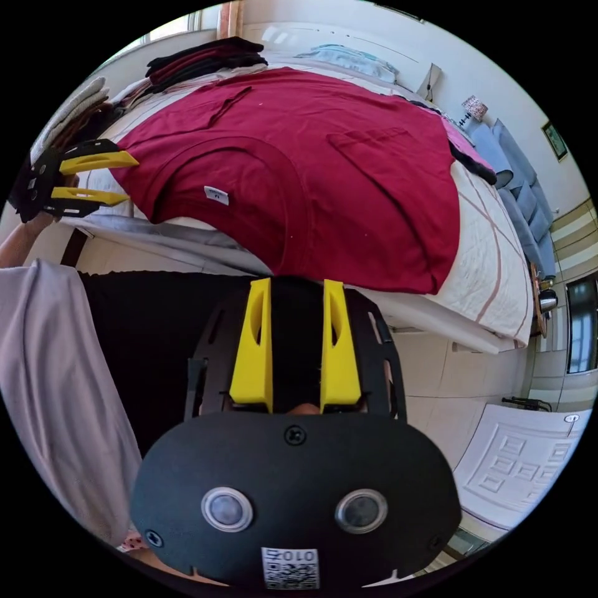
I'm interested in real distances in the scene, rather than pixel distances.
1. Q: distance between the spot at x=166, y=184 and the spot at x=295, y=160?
154 millimetres
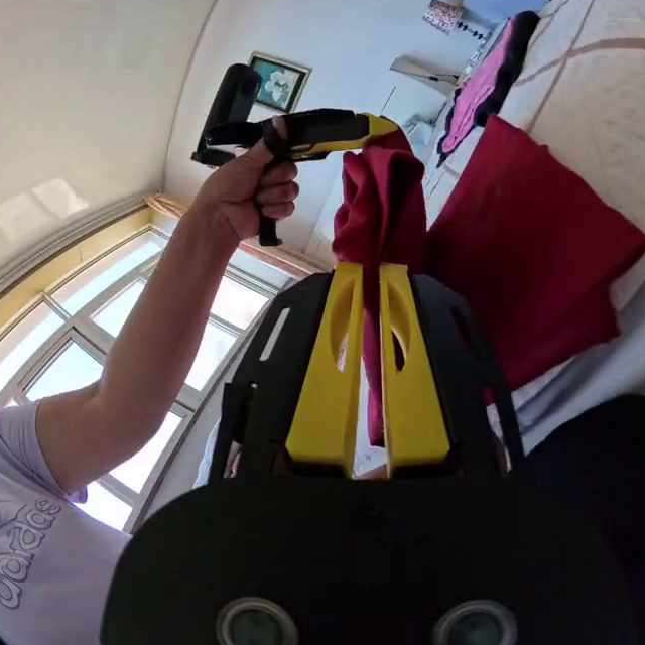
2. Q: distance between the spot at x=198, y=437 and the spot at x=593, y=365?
1777 millimetres
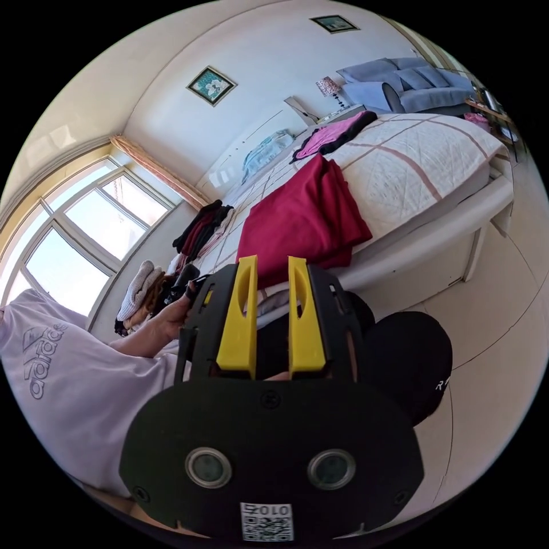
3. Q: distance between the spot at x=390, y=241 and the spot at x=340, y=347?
246 millimetres
